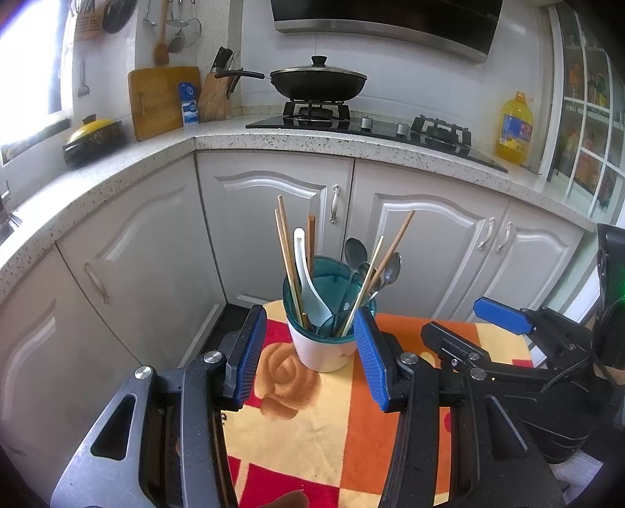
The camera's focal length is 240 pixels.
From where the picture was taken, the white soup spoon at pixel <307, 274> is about 292 mm away.
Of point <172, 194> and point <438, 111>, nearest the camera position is point <172, 194>.
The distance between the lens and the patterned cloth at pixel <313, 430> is 267 mm.
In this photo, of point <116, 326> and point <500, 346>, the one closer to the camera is point <500, 346>.
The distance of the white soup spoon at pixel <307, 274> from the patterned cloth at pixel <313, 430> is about 219 mm.
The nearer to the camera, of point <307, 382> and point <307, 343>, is point <307, 343>.
